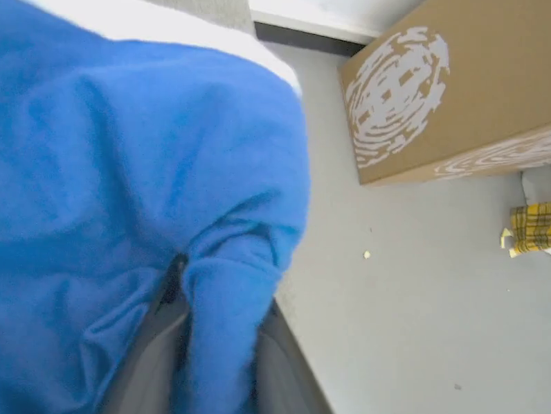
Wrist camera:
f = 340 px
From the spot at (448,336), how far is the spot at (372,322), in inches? 6.7 inches.
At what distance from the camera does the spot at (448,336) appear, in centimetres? 65.6 centimetres.
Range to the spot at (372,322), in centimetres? 58.4 centimetres.
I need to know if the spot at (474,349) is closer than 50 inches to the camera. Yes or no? Yes.
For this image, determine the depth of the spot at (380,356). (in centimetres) 57.8 centimetres.
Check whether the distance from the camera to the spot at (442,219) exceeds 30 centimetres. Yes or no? Yes.
